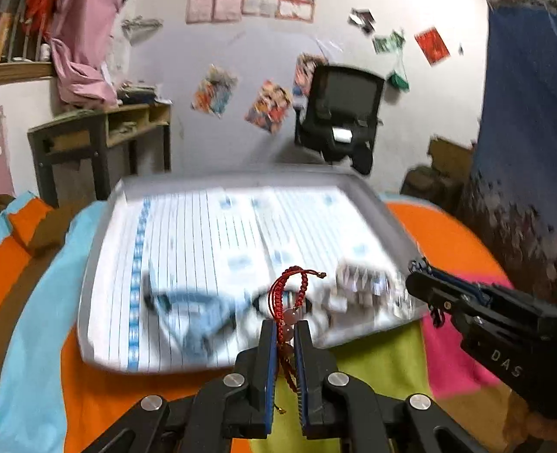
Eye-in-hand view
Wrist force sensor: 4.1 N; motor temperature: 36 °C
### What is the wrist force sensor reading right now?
4.1 N

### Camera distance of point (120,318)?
~20.7 centimeters.

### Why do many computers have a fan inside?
The fan moves air over the hot parts to keep them from overheating.

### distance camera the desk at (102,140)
~79.9 centimeters.

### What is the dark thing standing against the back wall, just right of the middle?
A black office chair

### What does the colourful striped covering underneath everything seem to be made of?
Fabric

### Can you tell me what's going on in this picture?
A black gripper with a twisted red cord between its jaws is in front of a pale tray of assorted items on a brightly striped cloth, with a room behind.

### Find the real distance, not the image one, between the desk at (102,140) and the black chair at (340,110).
~130.4 centimeters.

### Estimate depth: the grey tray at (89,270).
~20.9 centimeters.

